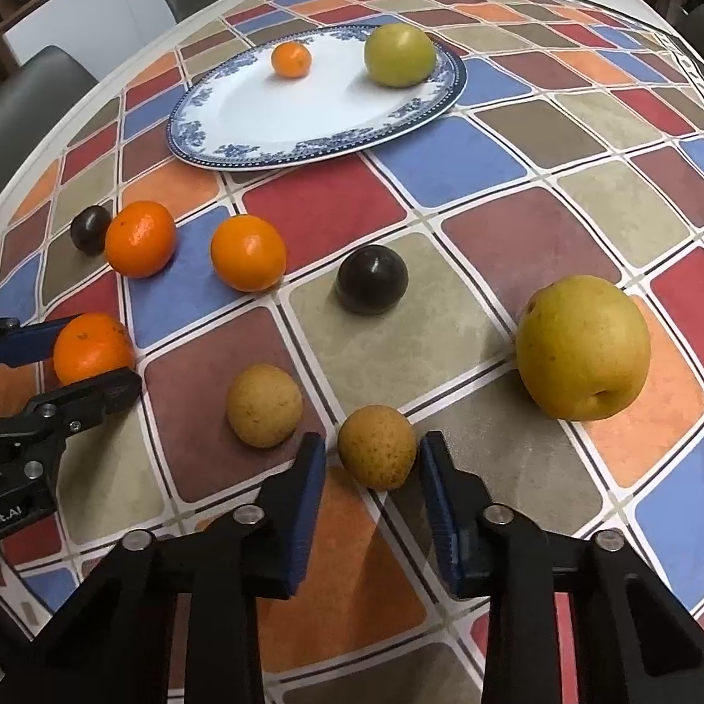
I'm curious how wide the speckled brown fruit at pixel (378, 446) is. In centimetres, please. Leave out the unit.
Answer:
2.4
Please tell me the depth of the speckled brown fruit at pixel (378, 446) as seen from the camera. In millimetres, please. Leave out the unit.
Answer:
110
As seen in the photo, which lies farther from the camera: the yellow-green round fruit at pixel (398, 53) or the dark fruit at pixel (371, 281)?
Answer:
yellow-green round fruit
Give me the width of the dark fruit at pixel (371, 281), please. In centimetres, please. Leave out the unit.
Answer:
2.7
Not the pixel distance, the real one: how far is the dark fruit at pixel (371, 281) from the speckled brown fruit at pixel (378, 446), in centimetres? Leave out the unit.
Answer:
5.9
